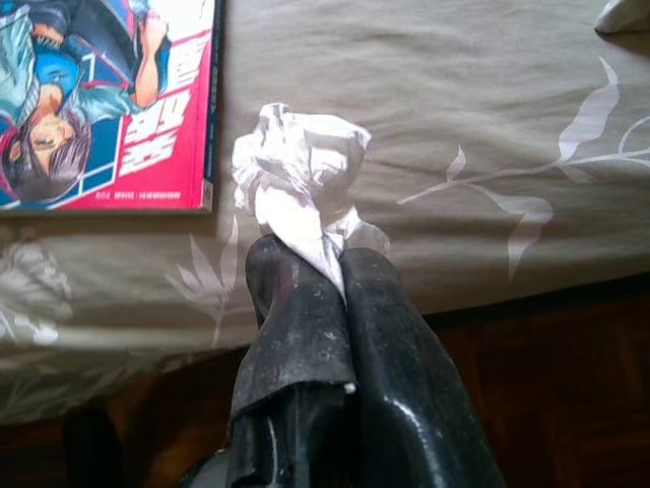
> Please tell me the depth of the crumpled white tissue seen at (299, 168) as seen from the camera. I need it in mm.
Looks like 105 millimeters.
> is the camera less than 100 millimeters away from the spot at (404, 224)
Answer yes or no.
no
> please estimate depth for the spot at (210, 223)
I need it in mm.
Roughly 244 millimeters.
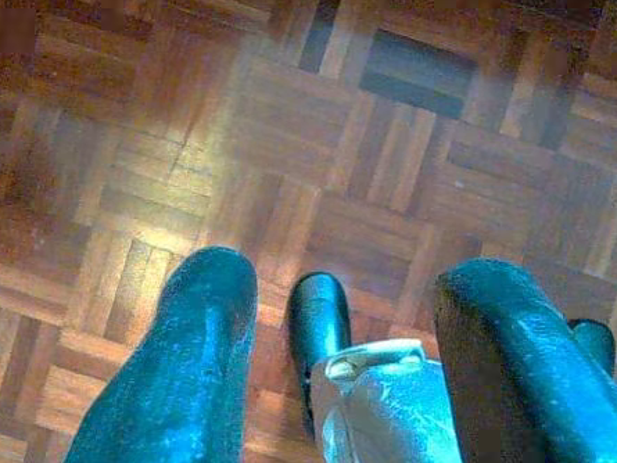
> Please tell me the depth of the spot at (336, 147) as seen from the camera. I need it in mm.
Looks like 670 millimeters.
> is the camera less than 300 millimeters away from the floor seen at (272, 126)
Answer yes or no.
no
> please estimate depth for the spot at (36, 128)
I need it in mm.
Roughly 665 millimeters.
